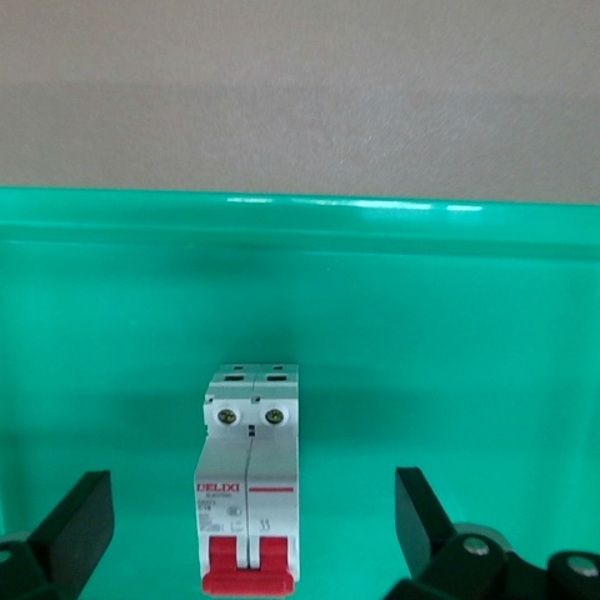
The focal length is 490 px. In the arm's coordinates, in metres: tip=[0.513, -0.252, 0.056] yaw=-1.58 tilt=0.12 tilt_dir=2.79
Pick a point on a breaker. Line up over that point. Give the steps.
Breaker: at (250, 488)
Where the gripper would land: (253, 478)
Gap right in the image ~ -0.001 m
Gap up in the image ~ -0.002 m
Image right, in the arm's axes = (cos(yaw), sin(yaw)) = (cos(-1.58), sin(-1.58)) = (-0.009, -1.000)
Image up, in the arm's axes = (-sin(yaw), cos(yaw)) = (1.000, -0.009)
Move = gap right * image right + gap up * image up = -0.001 * (-0.009, -1.000) + (-0.002) * (1.000, -0.009) = (-0.002, 0.001) m
Target = tip + move = (0.513, -0.252) + (-0.002, 0.001) = (0.511, -0.251) m
Distance to move = sqrt((-0.002)**2 + 0.001**2) = 0.002 m
Lined up to begin with (within 0.02 m)? 0.002 < 0.02, so yes
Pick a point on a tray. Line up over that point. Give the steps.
Tray: at (534, 325)
Where the gripper would land: (253, 478)
Gap right in the image ~ 0.120 m
Gap up in the image ~ 0.036 m
Image right, in the arm's axes = (cos(yaw), sin(yaw)) = (cos(-1.58), sin(-1.58)) = (-0.009, -1.000)
Image up, in the arm's axes = (-sin(yaw), cos(yaw)) = (1.000, -0.009)
Move = gap right * image right + gap up * image up = 0.120 * (-0.009, -1.000) + 0.036 * (1.000, -0.009) = (0.035, -0.120) m
Target = tip + move = (0.513, -0.252) + (0.035, -0.120) = (0.548, -0.372) m
Distance to move = sqrt(0.035**2 + (-0.120)**2) = 0.125 m
Lined up to begin with (within 0.02 m)? 0.125 >= 0.02, so no
